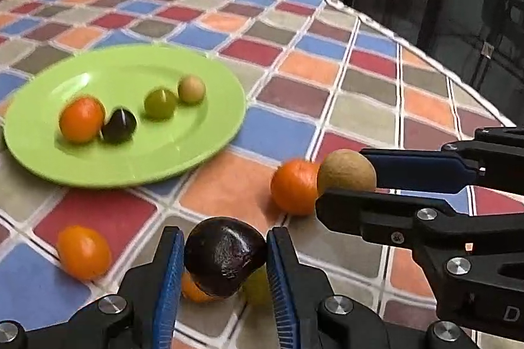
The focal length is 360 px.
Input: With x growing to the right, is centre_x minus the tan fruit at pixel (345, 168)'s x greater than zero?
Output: no
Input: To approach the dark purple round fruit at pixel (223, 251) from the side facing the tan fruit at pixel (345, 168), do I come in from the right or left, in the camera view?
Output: right
